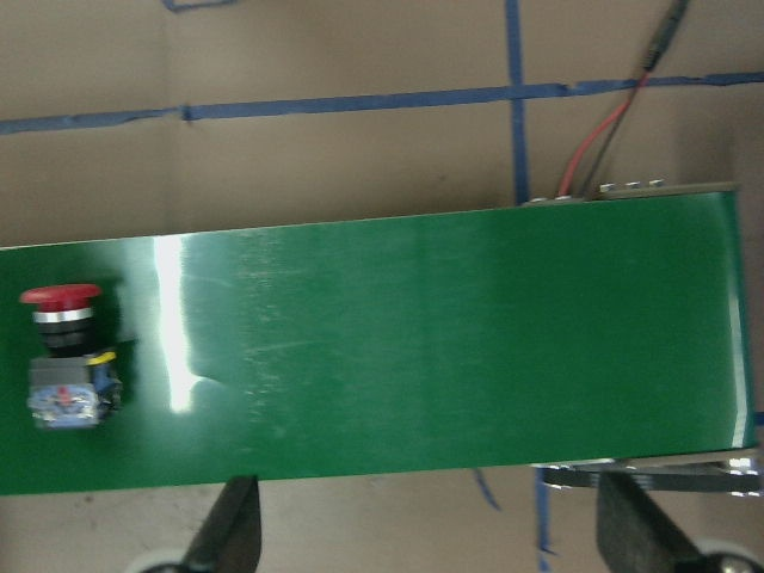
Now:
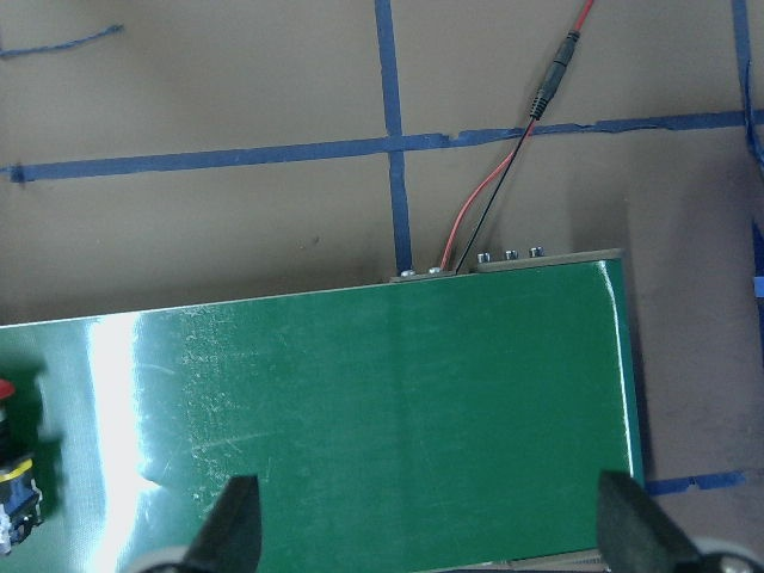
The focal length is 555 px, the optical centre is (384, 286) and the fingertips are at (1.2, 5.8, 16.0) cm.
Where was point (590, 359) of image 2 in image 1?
[700, 284]
